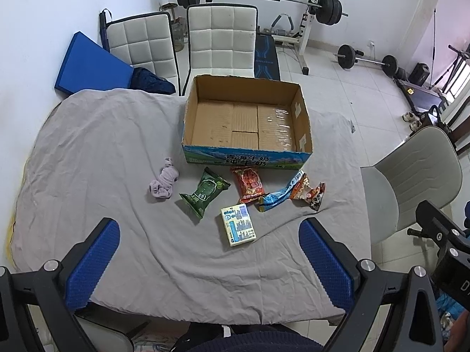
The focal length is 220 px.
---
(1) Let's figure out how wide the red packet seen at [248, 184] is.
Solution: 0.06 m
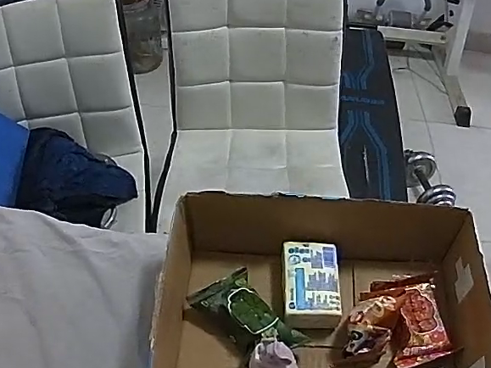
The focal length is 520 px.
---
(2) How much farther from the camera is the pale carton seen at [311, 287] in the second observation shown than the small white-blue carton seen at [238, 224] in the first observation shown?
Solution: 0.08 m
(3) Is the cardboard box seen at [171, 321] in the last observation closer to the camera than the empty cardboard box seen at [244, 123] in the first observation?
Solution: Yep
